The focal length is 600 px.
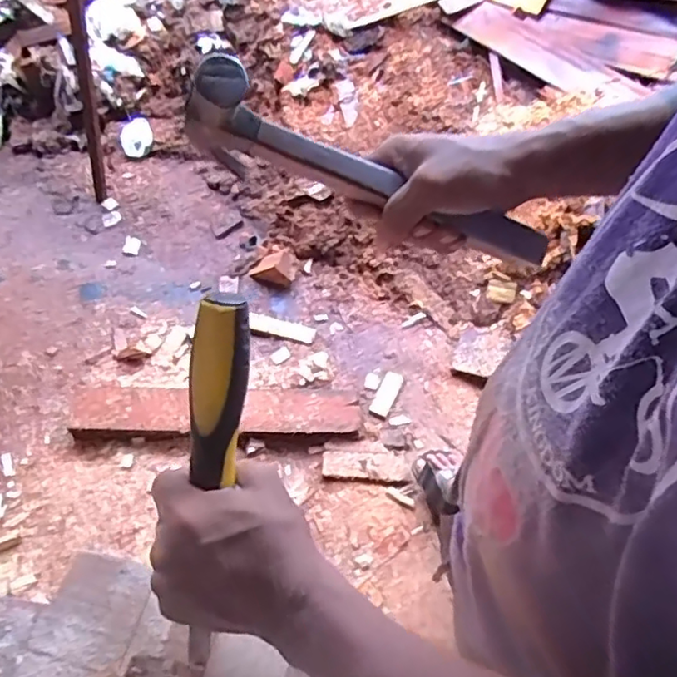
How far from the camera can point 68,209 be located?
1.93m

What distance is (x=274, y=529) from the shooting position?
0.34 meters

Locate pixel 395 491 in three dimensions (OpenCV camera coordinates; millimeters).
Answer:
(129, 348, 1370)

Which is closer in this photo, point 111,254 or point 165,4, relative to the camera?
point 111,254

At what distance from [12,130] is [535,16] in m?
1.79

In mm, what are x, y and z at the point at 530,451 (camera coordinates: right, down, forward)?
(102, 60, 323)

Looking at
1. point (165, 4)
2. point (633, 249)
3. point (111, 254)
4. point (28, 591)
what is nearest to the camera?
point (633, 249)

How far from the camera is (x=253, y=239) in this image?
5.889 feet

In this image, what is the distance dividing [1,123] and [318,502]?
5.841ft

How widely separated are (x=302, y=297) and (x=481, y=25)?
1031 millimetres

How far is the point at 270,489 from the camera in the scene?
0.36 metres

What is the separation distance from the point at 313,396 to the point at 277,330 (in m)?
0.26

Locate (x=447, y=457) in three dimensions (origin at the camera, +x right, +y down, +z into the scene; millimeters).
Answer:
(244, 266, 1348)

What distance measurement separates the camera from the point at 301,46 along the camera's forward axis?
192.1 cm

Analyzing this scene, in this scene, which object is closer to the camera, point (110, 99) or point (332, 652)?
point (332, 652)

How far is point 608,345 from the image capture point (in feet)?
0.94

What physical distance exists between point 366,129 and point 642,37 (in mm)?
817

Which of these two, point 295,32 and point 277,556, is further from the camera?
point 295,32

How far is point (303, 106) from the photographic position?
1895 millimetres

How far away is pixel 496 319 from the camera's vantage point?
1.60m

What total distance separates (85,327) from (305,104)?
952 mm

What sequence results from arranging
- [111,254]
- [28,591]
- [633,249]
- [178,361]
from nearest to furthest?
1. [633,249]
2. [28,591]
3. [178,361]
4. [111,254]

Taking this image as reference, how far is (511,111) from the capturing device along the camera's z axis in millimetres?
1724
